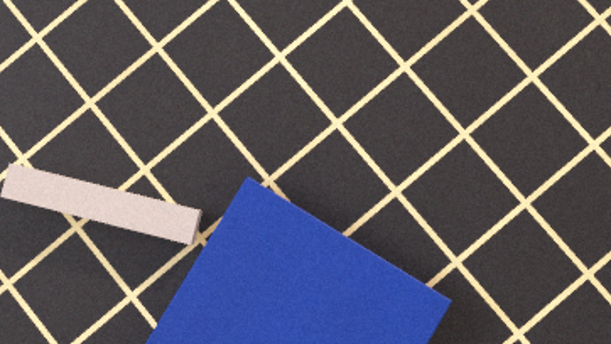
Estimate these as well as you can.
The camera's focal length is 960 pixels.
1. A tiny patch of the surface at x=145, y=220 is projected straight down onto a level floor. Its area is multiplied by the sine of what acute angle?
around 90°
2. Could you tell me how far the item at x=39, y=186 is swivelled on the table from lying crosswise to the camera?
around 14°
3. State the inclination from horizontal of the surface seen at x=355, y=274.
around 0°
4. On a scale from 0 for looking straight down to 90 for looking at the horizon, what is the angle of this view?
around 3°
